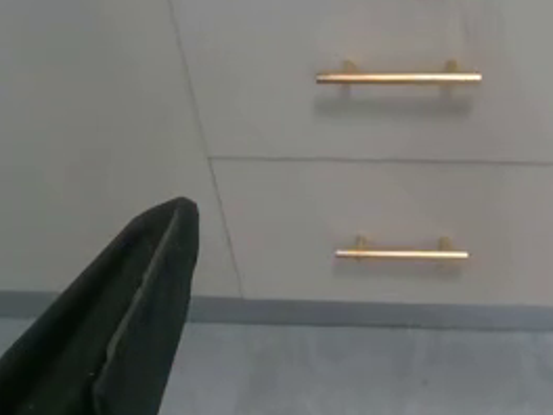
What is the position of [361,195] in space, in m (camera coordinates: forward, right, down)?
(0.770, 0.097, -0.013)

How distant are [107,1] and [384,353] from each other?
1.722ft

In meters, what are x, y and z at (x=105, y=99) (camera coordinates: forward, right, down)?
(0.737, -0.165, -0.107)

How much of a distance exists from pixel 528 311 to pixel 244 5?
1.789 ft

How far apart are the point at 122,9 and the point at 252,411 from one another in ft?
1.596

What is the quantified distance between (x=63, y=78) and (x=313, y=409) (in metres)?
0.465

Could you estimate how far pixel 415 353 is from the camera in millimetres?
878

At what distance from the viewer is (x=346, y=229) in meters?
0.811

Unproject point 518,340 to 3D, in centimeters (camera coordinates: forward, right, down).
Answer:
(86.0, 31.9, 17.6)

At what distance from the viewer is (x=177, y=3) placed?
646mm

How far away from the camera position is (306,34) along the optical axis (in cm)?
64.4

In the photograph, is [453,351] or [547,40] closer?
[547,40]

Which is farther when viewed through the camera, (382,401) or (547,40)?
(382,401)

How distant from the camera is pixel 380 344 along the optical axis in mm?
899

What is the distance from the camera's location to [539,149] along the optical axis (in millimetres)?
689

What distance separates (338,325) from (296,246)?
15.8 cm

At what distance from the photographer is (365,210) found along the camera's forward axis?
2.574 feet

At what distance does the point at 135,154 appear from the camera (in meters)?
0.783

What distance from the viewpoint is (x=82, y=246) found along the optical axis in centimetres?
91.4

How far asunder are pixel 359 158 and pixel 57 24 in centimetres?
31.0
